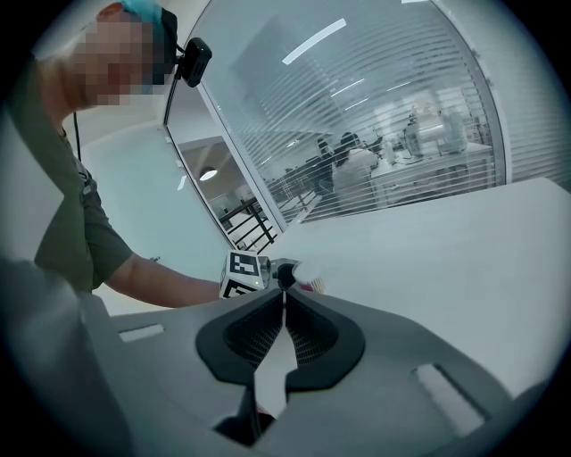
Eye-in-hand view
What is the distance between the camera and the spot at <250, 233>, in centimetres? About 211.8 centimetres
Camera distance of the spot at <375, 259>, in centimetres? About 29.2 centimetres
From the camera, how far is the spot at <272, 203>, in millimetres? About 746 millimetres
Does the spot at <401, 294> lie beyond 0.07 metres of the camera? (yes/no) Yes
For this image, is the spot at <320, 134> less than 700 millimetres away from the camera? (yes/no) Yes
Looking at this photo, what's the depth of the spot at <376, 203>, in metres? About 0.449 metres
